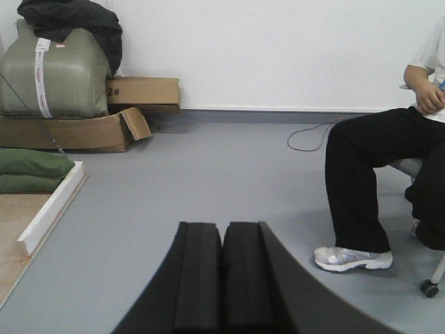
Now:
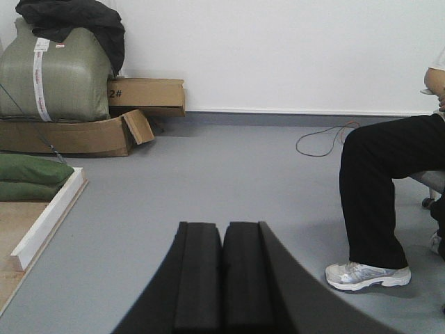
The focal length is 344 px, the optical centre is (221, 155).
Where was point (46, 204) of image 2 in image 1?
[48, 195]
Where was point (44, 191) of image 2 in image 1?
[46, 183]
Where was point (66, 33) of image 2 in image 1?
[66, 33]
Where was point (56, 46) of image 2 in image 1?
[57, 46]
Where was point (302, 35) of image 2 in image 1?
[292, 35]
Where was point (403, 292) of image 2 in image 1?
[385, 273]
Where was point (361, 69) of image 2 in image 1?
[349, 68]
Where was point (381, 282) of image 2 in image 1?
[365, 265]
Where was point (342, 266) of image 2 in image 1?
[329, 249]
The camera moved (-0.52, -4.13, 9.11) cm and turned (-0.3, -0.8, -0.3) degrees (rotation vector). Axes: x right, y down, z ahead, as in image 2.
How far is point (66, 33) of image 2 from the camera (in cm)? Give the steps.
In image 1: (66, 33)
Lens distortion: small
With the camera's turn undone = (66, 33) rotated by (0.3, 0.8, 0.3) degrees = (72, 31)
Disparity in x = 72 - 66 = 6 px, too small to triangulate
Estimated depth: about 202.2 cm
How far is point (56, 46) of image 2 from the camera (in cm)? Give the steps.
In image 1: (57, 46)
Lens distortion: small
With the camera's turn undone = (57, 46) rotated by (0.3, 0.8, 0.3) degrees = (63, 44)
Disparity in x = 63 - 56 = 7 px, too small to triangulate
Estimated depth: about 197.7 cm
